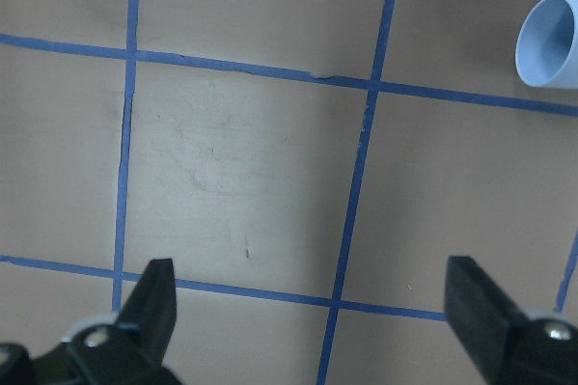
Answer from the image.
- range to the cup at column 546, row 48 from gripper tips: 37.7cm
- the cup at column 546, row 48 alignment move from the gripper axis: right: 23.2cm, then up: 8.4cm
